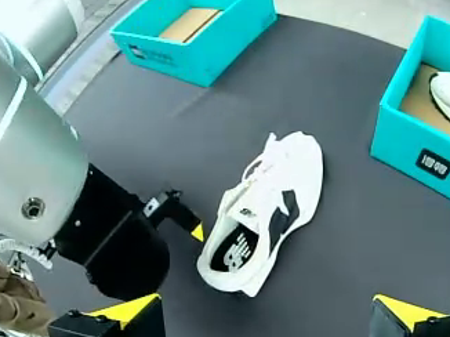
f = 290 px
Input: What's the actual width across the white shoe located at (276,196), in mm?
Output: About 114 mm across.
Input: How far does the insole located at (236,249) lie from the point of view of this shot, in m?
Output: 0.438 m.
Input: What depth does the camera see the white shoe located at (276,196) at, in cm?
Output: The camera is 42.3 cm from the white shoe located at (276,196).
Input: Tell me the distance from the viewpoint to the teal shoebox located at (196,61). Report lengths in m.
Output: Roughly 0.565 m from the viewpoint.
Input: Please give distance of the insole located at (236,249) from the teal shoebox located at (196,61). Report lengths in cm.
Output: approx 40.6 cm
